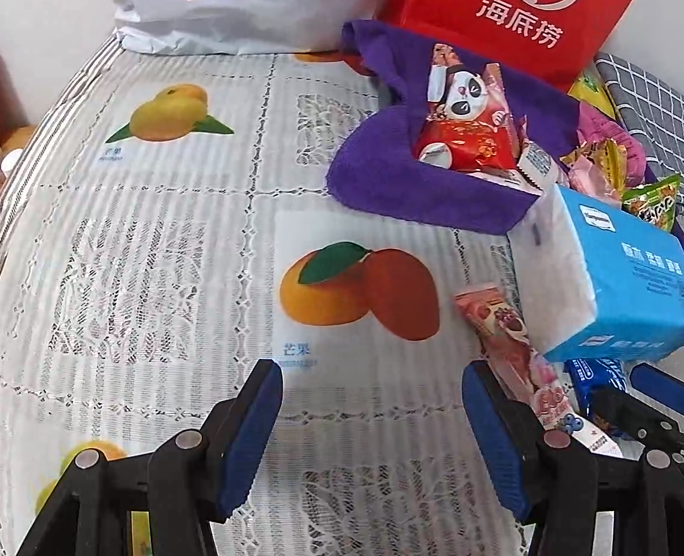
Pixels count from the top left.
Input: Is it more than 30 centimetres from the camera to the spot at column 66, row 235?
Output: no
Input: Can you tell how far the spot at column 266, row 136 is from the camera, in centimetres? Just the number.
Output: 22.2
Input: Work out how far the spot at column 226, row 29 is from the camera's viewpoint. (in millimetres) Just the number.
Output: 246
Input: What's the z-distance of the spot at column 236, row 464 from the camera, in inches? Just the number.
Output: 2.9
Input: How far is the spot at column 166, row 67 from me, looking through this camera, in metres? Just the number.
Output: 0.243
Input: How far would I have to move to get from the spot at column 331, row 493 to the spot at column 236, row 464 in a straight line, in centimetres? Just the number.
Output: 7.6
